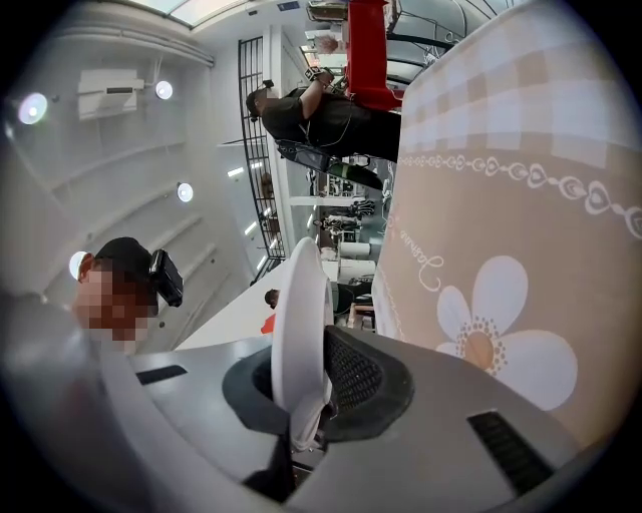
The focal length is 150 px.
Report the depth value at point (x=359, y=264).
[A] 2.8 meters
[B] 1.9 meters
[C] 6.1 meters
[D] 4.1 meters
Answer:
A
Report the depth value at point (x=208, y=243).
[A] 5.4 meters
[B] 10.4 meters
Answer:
A
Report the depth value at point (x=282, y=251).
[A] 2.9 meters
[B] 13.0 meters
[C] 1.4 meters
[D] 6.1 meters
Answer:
D
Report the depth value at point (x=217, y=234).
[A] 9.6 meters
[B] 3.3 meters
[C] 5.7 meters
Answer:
C
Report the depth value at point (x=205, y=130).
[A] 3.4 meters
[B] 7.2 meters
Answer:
A
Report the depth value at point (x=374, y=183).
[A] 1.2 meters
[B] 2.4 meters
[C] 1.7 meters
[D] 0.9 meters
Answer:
D
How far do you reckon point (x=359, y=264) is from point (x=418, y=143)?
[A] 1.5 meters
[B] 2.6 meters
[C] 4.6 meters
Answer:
B
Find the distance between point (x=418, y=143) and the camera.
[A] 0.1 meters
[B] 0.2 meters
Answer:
B
